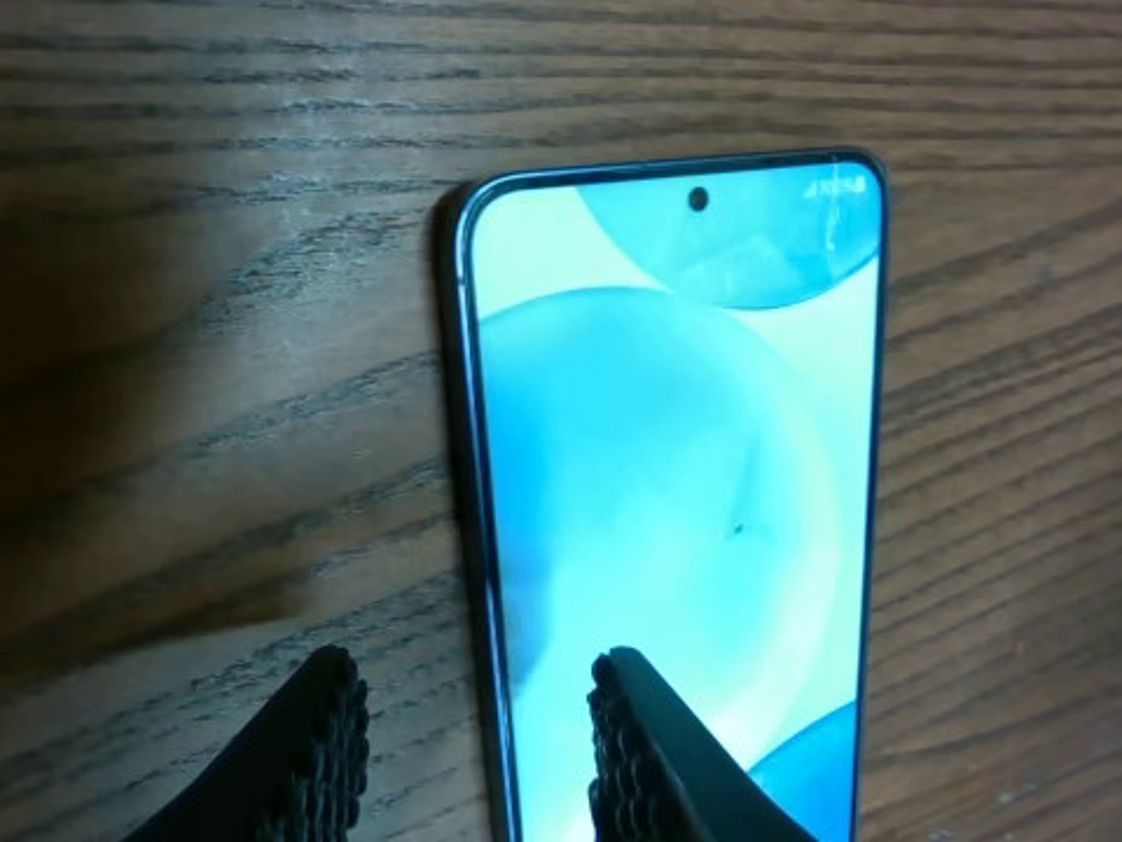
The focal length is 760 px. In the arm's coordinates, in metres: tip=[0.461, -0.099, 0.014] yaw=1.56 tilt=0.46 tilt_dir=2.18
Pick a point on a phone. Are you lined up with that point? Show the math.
Phone: at (665, 284)
Where the gripper would land: (403, 620)
Gap right in the image ≈ 0.037 m
Gap up in the image ≈ 0.049 m
Image right, in the arm's axes = (cos(yaw), sin(yaw)) = (cos(1.56), sin(1.56)) = (0.011, 1.000)
Image up, in the arm's axes = (-sin(yaw), cos(yaw)) = (-1.000, 0.011)
Move = gap right * image right + gap up * image up = 0.037 * (0.011, 1.000) + 0.049 * (-1.000, 0.011) = (-0.049, 0.038) m
Goal = tip + move = (0.461, -0.099) + (-0.049, 0.038) = (0.412, -0.061) m
Length of the move = sqrt((-0.049)^2 + 0.038^2) = 0.062 m
Lined up (within 0.02 m)? 0.062 >= 0.02, so no
